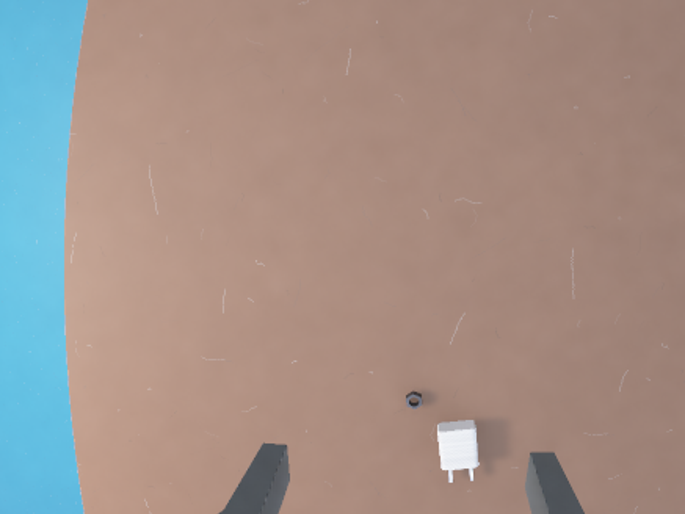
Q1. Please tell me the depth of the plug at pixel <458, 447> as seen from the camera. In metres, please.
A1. 0.448 m from the camera.

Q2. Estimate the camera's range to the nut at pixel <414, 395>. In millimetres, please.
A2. It's roughly 453 mm from the lens.

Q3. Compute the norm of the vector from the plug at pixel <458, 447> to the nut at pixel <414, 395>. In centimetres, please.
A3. Estimated: 6.0 cm.

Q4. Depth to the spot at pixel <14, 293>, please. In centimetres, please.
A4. Somewhere near 127.4 cm.

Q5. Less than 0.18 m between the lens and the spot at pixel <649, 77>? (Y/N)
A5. N

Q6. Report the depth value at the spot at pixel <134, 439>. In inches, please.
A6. That's 20.4 in.

